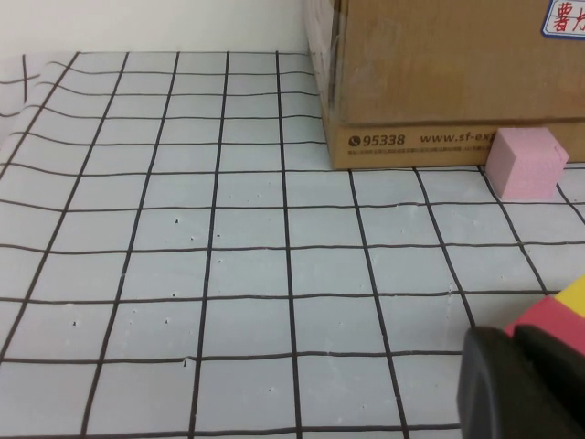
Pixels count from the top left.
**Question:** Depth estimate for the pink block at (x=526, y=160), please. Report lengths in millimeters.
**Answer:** 377 millimeters

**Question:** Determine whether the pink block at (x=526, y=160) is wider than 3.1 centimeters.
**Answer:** yes

